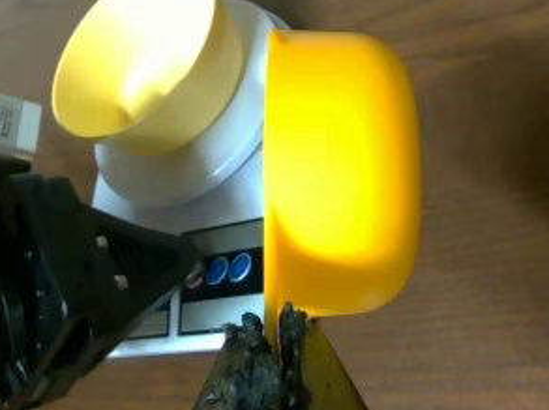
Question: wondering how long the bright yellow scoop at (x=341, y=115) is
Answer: 55 mm

